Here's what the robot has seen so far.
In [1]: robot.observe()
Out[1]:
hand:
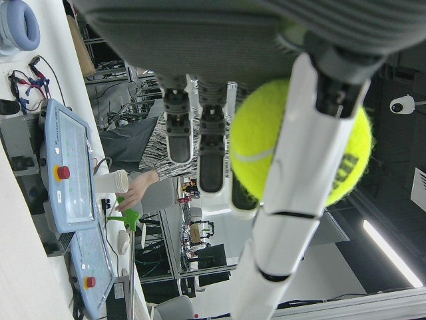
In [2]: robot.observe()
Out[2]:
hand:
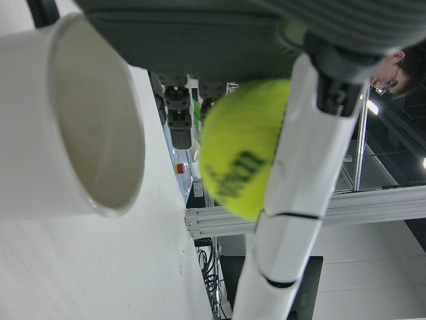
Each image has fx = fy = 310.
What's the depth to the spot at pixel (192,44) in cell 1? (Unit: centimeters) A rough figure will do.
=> About 8cm from the camera.
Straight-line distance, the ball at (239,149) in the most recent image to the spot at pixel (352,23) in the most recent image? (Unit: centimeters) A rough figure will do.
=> Approximately 6cm.
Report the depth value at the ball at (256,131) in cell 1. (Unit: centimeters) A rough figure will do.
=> Depth: 10cm.
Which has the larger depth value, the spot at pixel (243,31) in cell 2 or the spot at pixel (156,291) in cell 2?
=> I think the spot at pixel (156,291) in cell 2.
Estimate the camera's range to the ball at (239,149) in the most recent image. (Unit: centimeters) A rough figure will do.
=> The camera is 11cm from the ball at (239,149) in the most recent image.
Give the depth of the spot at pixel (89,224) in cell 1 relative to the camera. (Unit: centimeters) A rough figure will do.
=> The depth is 80cm.
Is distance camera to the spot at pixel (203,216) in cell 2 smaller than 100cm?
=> yes
